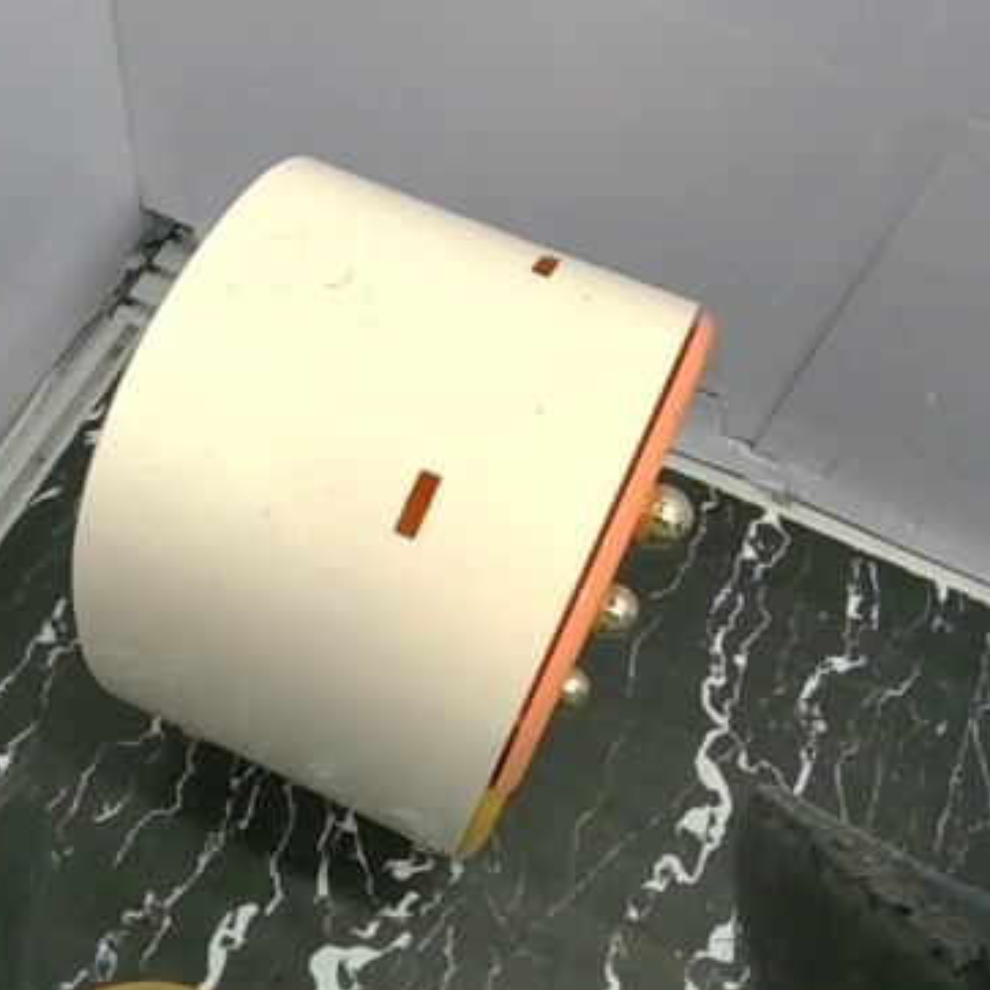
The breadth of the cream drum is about 17.3 cm.
